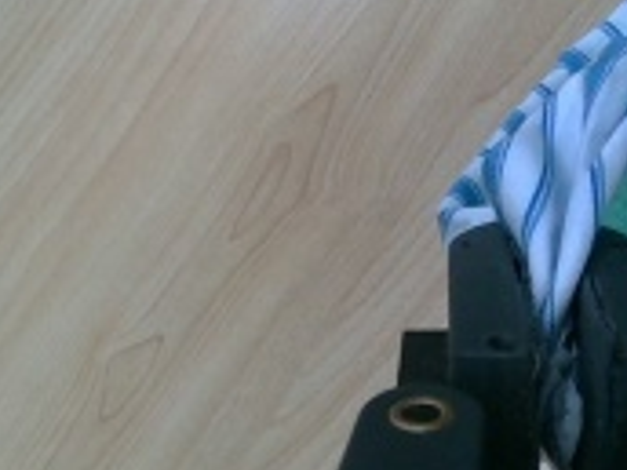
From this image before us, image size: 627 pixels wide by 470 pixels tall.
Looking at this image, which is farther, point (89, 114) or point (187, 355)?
point (89, 114)

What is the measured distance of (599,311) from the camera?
77 millimetres

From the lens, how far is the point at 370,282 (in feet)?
0.776

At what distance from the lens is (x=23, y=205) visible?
30.0 cm

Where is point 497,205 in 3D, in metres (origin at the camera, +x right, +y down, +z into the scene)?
(0.022, -0.003, 0.090)

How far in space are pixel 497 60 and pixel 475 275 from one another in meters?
0.175

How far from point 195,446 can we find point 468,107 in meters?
0.132

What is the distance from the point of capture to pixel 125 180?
28.7 centimetres

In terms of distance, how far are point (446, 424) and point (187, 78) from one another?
242 mm

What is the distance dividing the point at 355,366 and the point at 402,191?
0.055 metres

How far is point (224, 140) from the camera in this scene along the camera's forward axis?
276 mm

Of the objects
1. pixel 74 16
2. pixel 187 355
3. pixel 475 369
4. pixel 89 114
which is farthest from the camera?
pixel 74 16

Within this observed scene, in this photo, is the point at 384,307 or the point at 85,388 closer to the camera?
the point at 384,307

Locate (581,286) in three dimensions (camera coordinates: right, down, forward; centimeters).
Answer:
(3.0, 0.6, 8.4)

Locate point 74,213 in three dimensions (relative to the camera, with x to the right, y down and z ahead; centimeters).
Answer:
(-8.0, -0.7, 29.0)

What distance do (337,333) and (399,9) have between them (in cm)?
11.3

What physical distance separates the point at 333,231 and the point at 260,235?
2.5cm

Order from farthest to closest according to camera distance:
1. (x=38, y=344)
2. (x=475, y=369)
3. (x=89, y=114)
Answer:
(x=89, y=114) → (x=38, y=344) → (x=475, y=369)

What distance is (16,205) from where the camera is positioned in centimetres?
30.2

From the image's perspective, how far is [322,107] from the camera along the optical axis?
10.46 inches

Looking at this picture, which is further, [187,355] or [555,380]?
[187,355]

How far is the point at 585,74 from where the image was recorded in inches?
3.41

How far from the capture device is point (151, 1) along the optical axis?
313 millimetres
